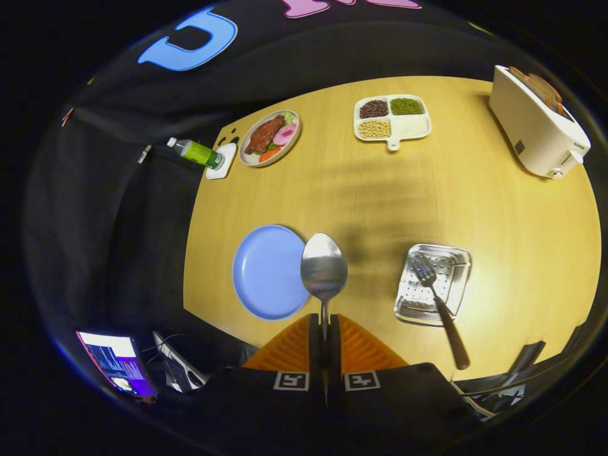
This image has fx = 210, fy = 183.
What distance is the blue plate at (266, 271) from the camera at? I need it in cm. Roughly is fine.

42cm

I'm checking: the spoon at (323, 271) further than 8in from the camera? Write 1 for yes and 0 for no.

0

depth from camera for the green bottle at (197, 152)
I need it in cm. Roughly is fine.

55cm

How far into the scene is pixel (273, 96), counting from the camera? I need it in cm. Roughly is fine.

61cm

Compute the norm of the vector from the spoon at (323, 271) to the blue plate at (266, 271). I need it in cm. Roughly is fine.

31cm

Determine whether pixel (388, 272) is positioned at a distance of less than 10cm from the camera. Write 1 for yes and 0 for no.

0

